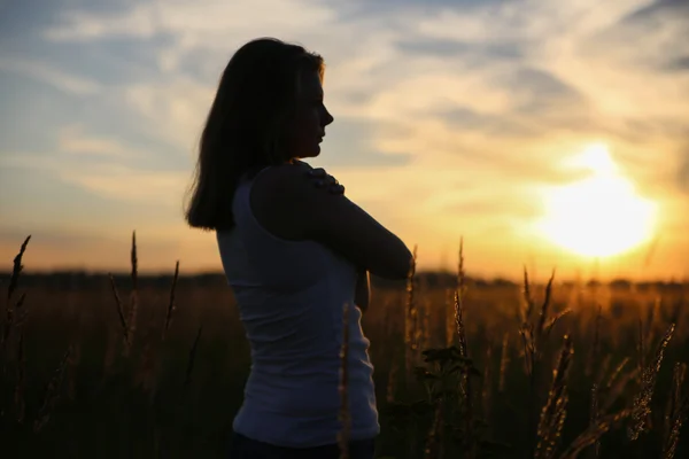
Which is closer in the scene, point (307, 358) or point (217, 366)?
point (307, 358)

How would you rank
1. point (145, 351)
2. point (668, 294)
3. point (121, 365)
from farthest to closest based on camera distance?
point (668, 294), point (121, 365), point (145, 351)

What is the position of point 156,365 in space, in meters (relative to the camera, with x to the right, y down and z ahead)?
(-0.87, 0.63, 3.55)

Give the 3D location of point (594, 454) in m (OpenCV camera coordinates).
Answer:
(0.86, 0.78, 2.64)

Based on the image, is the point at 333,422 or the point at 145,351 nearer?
the point at 333,422

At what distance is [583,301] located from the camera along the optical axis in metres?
6.44

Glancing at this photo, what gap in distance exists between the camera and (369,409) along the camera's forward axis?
2018mm

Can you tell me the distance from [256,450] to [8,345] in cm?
168

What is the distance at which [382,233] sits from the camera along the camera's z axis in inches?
83.5

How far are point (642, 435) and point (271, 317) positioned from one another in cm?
291

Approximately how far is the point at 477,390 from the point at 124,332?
5.34 feet

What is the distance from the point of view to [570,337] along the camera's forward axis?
1.78 m

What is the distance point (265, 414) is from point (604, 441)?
3.44 meters

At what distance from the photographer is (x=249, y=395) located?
2.15m

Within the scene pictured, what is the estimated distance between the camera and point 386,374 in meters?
5.71

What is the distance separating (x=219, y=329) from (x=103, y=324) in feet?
6.67

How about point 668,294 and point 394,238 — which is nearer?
point 394,238

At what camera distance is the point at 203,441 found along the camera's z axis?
4664mm

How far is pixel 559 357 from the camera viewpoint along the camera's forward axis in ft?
6.20

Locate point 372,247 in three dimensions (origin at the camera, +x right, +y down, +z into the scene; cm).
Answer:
(8, 5, 208)

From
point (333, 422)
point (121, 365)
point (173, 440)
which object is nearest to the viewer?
point (333, 422)

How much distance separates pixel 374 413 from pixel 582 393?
141 inches

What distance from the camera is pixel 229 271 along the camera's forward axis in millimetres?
2199
